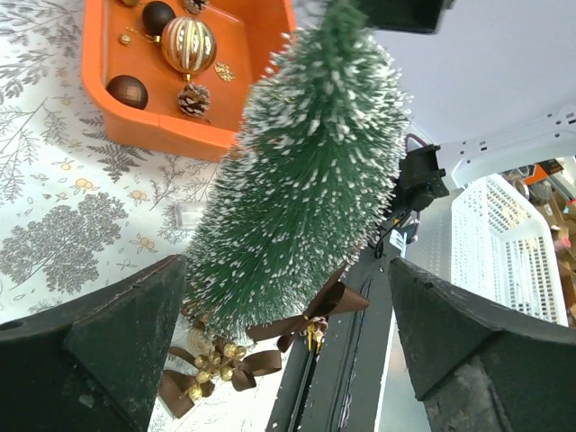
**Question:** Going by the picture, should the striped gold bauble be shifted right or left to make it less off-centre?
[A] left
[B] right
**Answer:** B

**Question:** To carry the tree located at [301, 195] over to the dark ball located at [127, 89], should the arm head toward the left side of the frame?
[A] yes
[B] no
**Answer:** A

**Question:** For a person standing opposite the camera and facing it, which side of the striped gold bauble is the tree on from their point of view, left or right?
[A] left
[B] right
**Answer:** A

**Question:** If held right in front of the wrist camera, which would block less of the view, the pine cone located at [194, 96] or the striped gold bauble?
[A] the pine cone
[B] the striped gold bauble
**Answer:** A

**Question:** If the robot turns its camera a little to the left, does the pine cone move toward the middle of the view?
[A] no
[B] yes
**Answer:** B

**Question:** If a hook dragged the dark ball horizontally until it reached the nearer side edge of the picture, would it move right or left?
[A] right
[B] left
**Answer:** B

